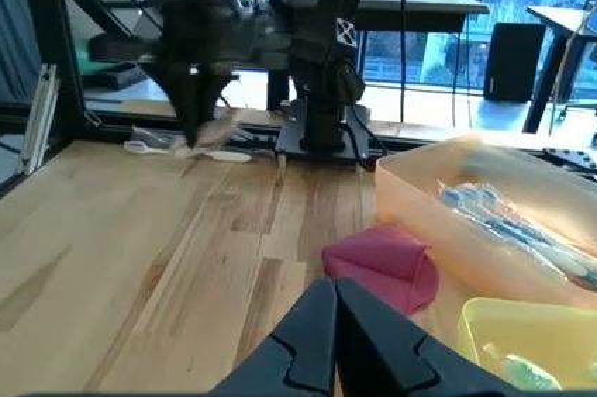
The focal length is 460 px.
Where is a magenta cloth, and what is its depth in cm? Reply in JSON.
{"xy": [379, 256], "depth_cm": 43.2}
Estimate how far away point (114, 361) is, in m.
0.339
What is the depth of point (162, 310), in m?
0.387
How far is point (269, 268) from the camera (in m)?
0.441
